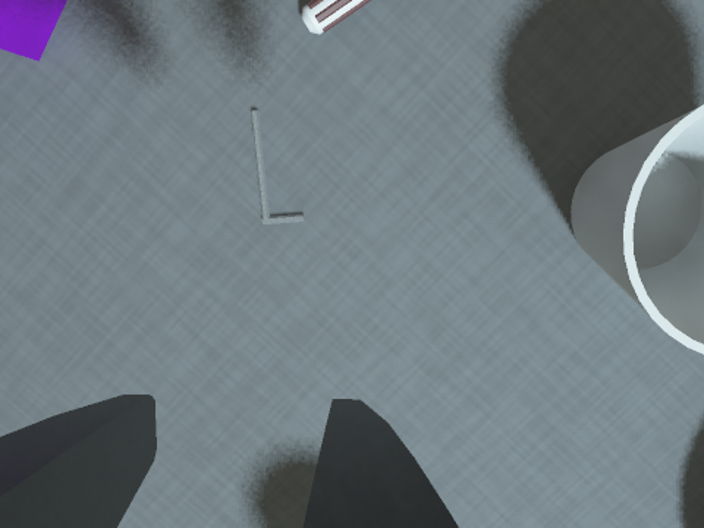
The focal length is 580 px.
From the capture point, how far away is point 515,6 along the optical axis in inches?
10.25

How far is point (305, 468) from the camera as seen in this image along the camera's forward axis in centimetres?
30.0

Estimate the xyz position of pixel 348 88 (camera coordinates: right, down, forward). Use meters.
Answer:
(-0.002, -0.081, 0.269)

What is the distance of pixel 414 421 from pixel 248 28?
20.5 centimetres

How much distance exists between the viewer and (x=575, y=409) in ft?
0.95

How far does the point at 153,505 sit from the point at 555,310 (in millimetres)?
229

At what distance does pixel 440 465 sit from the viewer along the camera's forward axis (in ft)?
0.97

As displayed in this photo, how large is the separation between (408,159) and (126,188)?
0.14 meters

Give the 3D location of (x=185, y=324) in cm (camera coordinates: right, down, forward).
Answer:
(-8.2, 3.0, 29.1)

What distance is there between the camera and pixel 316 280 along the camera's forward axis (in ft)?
0.93

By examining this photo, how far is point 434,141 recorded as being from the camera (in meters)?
0.27

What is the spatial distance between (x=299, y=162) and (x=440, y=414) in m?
0.14

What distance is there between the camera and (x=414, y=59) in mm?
266

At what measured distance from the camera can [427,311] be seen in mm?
284
